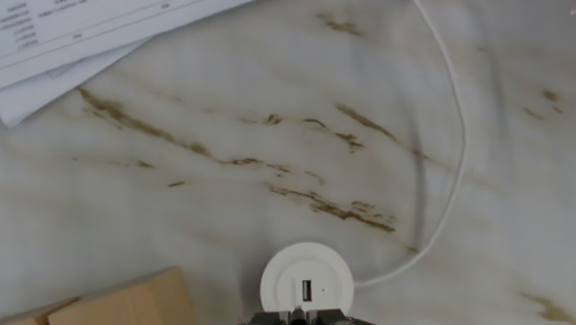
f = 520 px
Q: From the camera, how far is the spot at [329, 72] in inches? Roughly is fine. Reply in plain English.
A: The scene depth at the spot at [329, 72] is 14 in.
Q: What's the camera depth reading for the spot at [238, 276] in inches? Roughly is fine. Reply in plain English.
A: By my estimate, the spot at [238, 276] is 14 in from the camera.
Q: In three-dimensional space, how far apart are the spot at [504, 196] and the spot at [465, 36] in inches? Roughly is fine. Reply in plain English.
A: The spot at [504, 196] and the spot at [465, 36] are 4 in apart.
